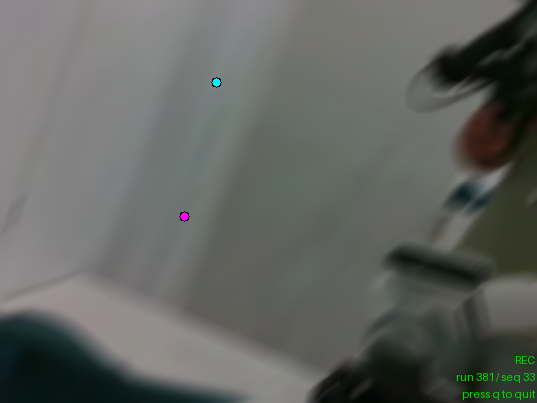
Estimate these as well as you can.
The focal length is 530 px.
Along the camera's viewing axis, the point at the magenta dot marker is 1278mm out.
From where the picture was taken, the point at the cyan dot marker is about 1103mm away.
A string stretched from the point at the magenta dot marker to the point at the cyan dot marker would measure 345mm.
